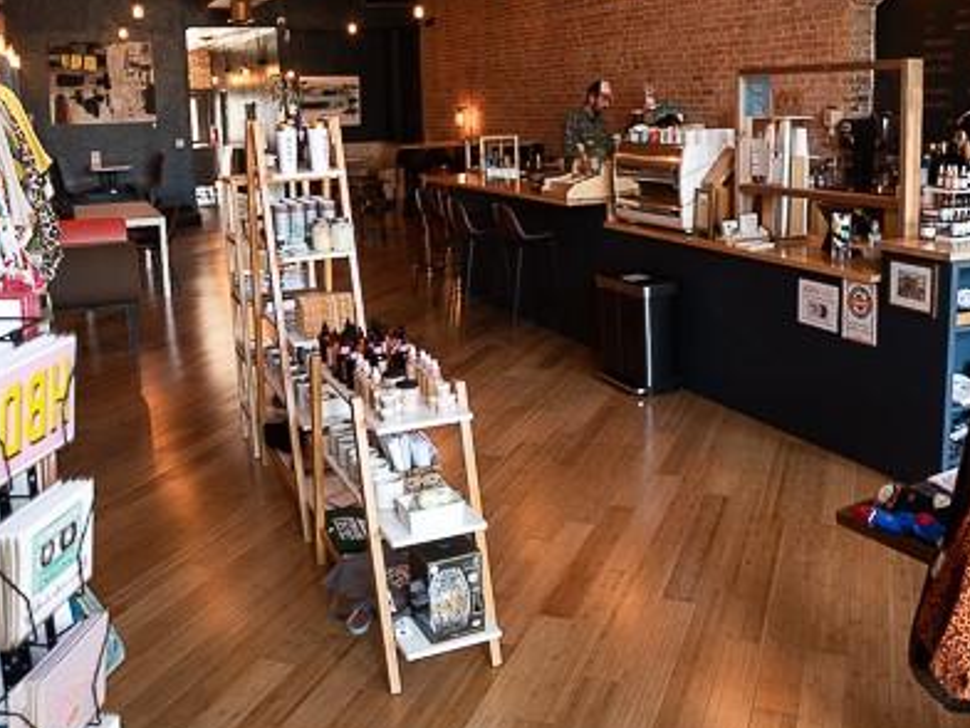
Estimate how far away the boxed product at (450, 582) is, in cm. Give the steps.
Endpoints: (445, 539), (445, 641)
Real size ~ 31.5 cm
Size in the image = 641 - 539 = 102 px
Focal length ~ 1000 px
Distance = focal length * real size / size in the image = 1000 * 31.5 / 102 = 308.8 cm
